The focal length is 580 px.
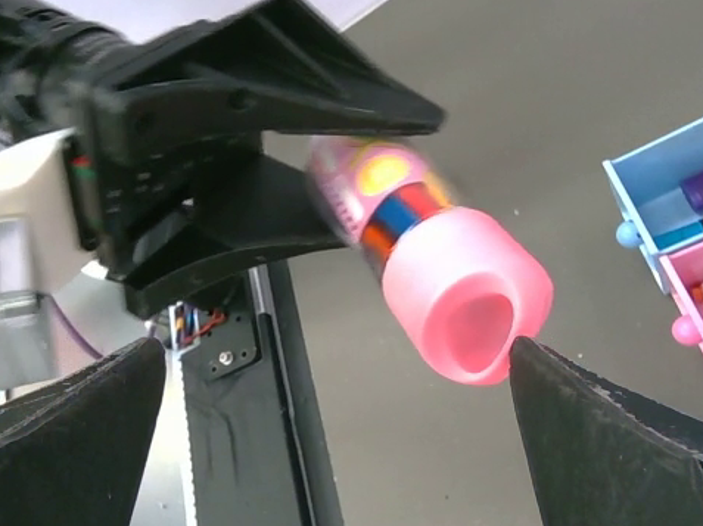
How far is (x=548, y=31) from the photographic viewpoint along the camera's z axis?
52.5 centimetres

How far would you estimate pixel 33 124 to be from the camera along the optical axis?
0.22 meters

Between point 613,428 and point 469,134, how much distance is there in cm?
46.8

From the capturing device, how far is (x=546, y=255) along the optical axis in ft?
1.50

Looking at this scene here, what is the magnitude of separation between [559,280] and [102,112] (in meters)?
0.37

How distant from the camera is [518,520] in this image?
40.3 centimetres

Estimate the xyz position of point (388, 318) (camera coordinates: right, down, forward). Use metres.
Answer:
(0.033, 0.050, 0.513)

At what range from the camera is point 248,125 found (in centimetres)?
19.2

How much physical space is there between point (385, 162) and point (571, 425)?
12.0cm

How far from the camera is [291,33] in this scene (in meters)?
0.22

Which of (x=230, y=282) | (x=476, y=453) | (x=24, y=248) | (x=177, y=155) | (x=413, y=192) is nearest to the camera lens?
(x=24, y=248)

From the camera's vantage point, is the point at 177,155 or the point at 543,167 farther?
the point at 543,167

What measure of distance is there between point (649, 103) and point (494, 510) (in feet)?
1.10

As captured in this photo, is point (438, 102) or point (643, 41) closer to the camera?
point (643, 41)

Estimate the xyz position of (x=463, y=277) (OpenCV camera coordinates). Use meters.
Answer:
(0.031, 0.004, 0.161)

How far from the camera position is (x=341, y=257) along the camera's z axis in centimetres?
56.4

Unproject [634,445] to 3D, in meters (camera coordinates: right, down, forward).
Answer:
(0.042, 0.027, 0.085)

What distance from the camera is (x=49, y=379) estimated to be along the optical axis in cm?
17.6

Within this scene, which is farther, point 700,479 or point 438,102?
point 438,102

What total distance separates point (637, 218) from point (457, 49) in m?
0.30

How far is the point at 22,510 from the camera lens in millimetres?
83

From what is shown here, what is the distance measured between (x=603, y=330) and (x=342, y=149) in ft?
0.94

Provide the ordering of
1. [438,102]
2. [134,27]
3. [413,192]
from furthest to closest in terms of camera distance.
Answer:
1. [134,27]
2. [438,102]
3. [413,192]
